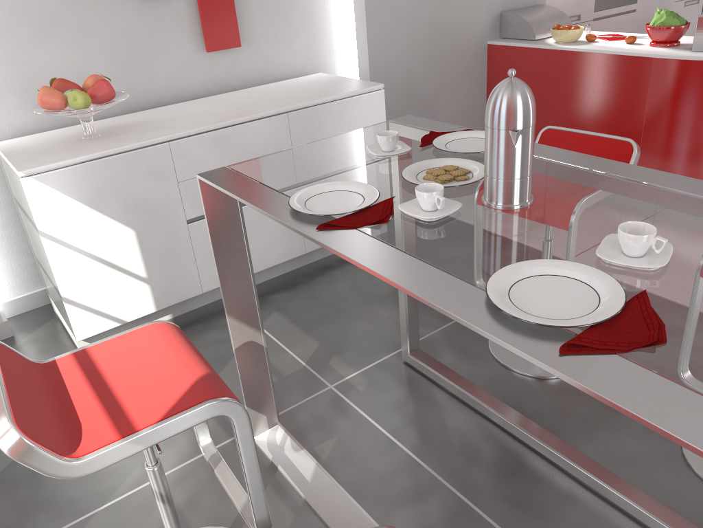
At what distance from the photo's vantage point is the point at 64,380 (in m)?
1.34

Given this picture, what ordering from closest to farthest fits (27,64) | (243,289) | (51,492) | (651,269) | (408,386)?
(651,269) → (243,289) → (51,492) → (408,386) → (27,64)

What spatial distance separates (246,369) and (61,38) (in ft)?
6.31

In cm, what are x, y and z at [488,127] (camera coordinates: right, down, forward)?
(29, -29, 128)

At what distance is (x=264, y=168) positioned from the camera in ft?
5.65

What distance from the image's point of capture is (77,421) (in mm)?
1216

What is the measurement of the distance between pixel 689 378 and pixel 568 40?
3542mm

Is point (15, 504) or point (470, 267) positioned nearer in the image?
point (470, 267)

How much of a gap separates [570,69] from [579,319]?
3.29m

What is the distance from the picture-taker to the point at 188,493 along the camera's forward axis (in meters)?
1.99

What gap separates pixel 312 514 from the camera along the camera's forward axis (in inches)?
73.8

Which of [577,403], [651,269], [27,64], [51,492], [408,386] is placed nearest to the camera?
[651,269]

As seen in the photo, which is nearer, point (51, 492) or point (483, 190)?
point (483, 190)

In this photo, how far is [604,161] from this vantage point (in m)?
1.54

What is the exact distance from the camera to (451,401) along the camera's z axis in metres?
2.28

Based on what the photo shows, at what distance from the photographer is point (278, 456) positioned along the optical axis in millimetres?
2074

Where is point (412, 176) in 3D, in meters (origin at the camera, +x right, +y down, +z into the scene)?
(0.16, -0.22, 1.54)

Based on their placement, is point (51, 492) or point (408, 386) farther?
point (408, 386)

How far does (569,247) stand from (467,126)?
134 inches

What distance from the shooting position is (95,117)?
3.07 m

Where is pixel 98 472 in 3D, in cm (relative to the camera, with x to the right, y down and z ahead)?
(-87, 72, 211)

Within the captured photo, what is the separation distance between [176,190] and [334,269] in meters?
0.96

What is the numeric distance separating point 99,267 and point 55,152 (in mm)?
505
